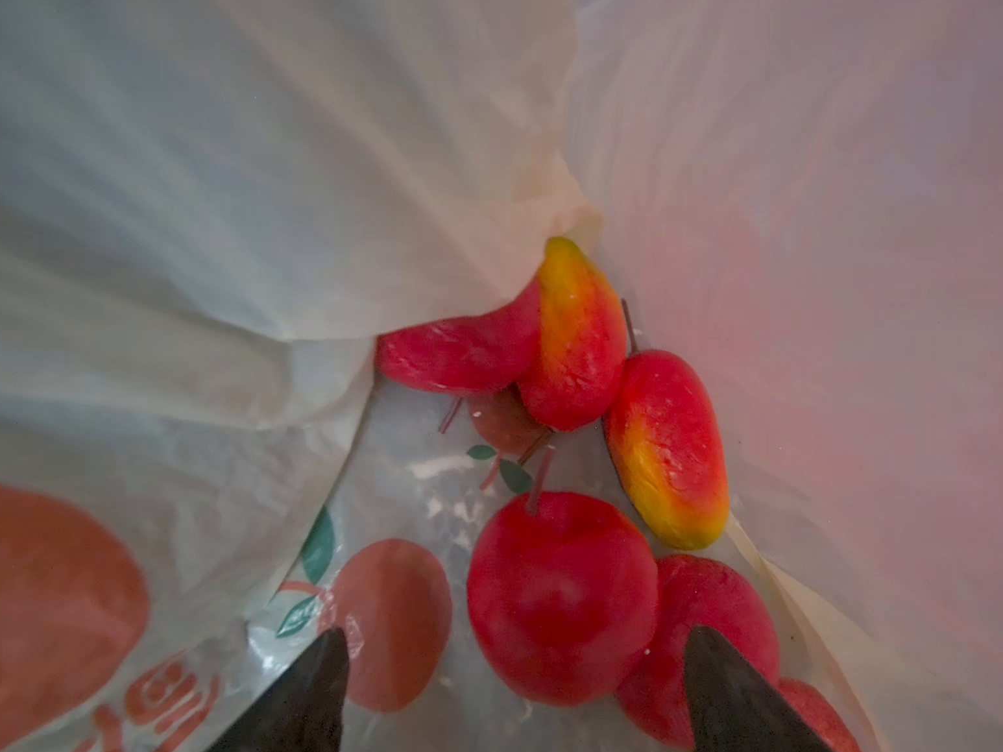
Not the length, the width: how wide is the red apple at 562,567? 60 millimetres
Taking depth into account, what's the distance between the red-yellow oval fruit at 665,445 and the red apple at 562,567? 75 millimetres
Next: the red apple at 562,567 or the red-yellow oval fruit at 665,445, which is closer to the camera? the red apple
